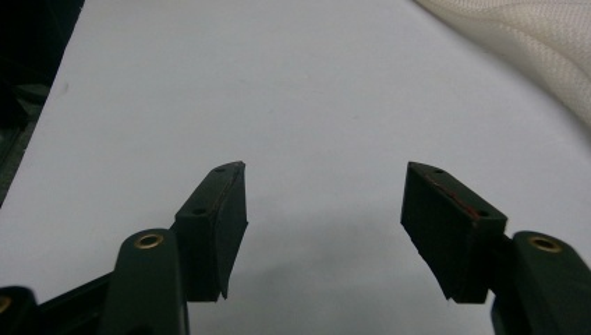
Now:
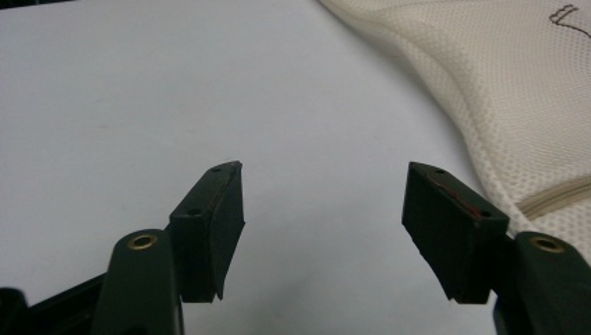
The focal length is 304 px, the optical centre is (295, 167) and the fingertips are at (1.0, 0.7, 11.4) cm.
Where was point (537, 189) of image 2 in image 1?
out of view
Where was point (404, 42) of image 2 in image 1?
[522, 35]
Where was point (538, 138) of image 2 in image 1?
out of view
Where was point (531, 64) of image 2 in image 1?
out of view
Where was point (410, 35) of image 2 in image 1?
[529, 29]
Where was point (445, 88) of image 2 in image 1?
[569, 77]
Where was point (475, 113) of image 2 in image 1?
out of view
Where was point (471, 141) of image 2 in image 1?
out of view
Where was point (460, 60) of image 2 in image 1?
[589, 51]
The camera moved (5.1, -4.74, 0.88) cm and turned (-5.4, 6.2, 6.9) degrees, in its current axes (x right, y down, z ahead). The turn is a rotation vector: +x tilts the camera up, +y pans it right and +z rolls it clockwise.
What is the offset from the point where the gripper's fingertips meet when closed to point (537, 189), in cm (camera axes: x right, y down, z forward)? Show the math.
Match in image 1: out of view, so can't triangulate
Estimated depth ≈ 17.1 cm
Right of the camera ≈ 13.8 cm
Down from the camera ≈ 1.2 cm
From the fingertips = (right, down, depth) - fingertips = (13.8, 1.2, 17.1) - (1.0, 0.7, 11.4) = (12.8, 0.5, 5.7) cm
Between the fingers? no
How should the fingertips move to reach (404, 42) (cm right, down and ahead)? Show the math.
Match in image 1: (522, 35)
Lens distortion: small
Without the rotation = (522, 35) rotated by (5.4, -6.2, -6.9) degrees = (466, -14)
Disparity in x = 466 - 404 = 62 px
Pixels from centre = 466 - 295 = 171 px
Depth = (focal length · move right - pixels from centre · move ahead) / disparity = (304 · 5.1 - 171 · 0.88) / 62 = (1550.4 - 150.48) / 62 = 1399.92 / 62 = 22.6 cm
Right of the camera = (x - centre x) · depth / focal length = (404 - 295) · 22.6 / 304 = 8.1 cm
Down from the camera = (y - centre y) · depth / focal length = (42 - 167) · 22.6 / 304 = -9.3 cm
From the fingertips = (right, down, depth) - fingertips = (8.1, -9.3, 22.6) - (1.0, 0.7, 11.4) = (7.1, -10.0, 11.2) cm
Between the fingers? no
